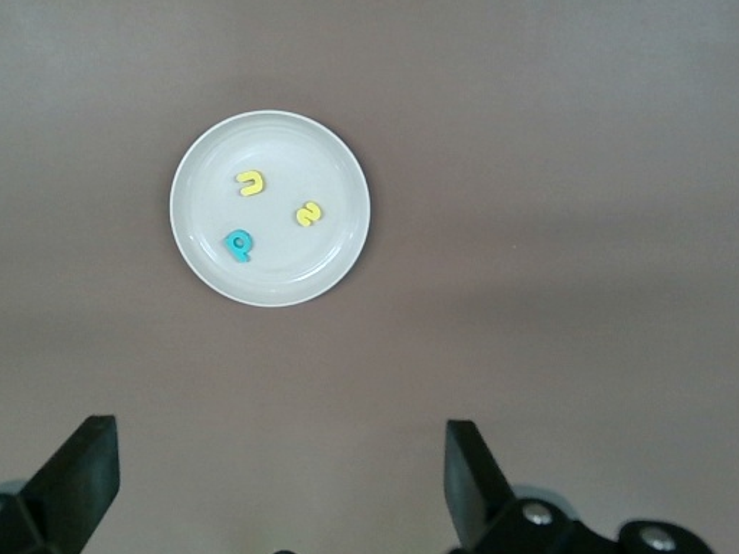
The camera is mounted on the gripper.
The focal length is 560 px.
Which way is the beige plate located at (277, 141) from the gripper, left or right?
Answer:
Pretty sure it's left.
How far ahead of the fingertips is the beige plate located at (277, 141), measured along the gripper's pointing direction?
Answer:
16.1 inches from the fingertips.
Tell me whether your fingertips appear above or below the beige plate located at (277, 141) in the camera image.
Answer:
The fingertips appear below the beige plate located at (277, 141) in the camera image.
